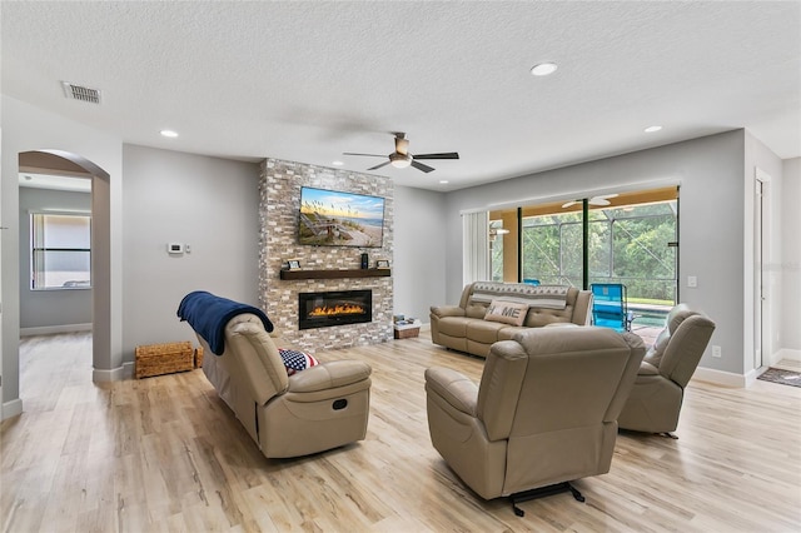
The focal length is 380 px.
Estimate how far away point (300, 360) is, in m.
2.852
